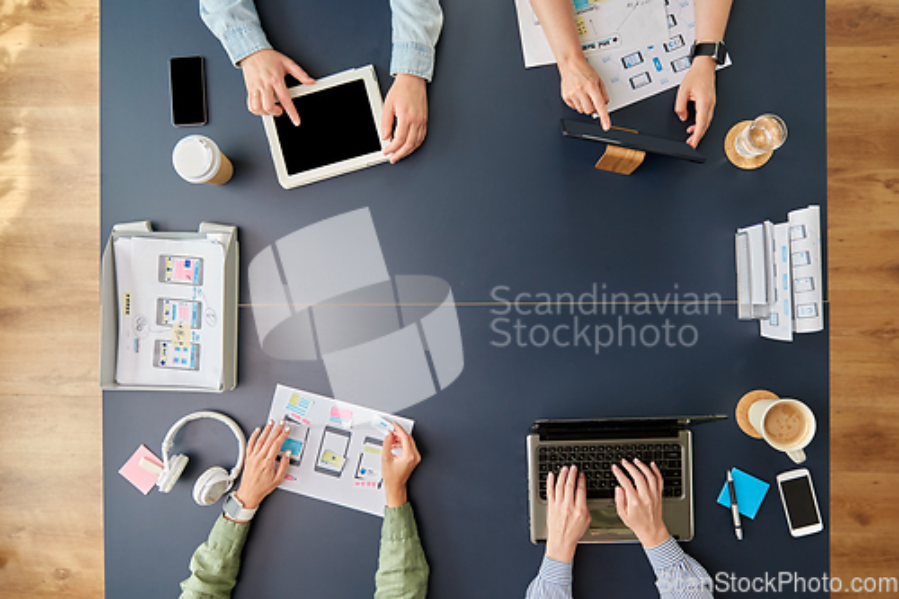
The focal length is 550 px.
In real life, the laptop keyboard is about 287 mm long.
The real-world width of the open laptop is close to 325 mm.
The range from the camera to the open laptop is 1089 mm.
